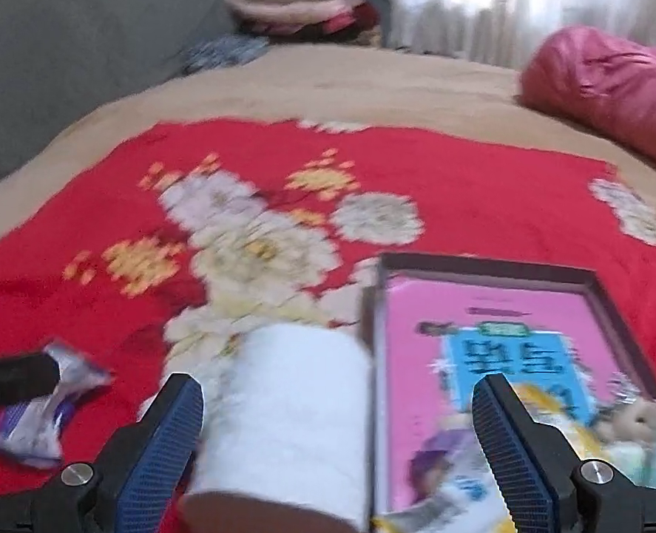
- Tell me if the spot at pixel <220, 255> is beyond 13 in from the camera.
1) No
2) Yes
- 2
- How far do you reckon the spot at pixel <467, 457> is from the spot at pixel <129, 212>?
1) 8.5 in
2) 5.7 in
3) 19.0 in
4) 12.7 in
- 3
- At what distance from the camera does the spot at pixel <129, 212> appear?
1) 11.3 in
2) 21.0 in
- 2
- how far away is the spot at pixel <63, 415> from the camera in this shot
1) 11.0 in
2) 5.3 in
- 1
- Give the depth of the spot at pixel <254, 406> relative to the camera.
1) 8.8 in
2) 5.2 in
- 1
